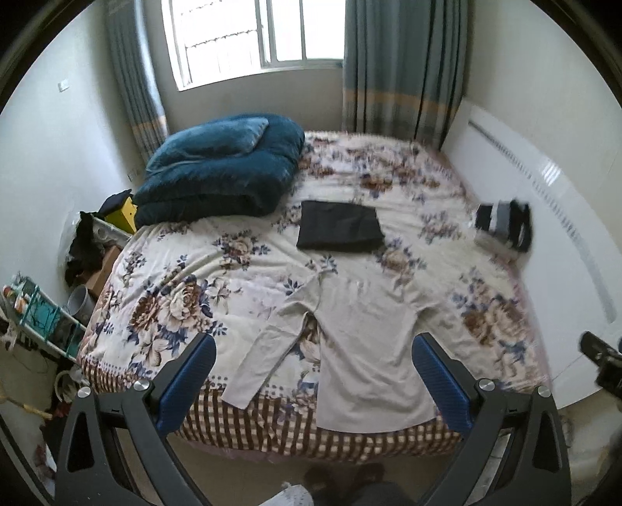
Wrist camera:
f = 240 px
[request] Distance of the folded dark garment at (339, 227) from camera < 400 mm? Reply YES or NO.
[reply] NO
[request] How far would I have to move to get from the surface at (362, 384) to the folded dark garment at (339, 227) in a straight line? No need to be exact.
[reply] Around 569 mm
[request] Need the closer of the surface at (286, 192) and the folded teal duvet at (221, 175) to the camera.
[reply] The folded teal duvet at (221, 175)
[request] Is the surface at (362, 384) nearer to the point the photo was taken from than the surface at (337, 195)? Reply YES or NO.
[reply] YES
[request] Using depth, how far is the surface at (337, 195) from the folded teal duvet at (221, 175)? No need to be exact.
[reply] Around 523 mm
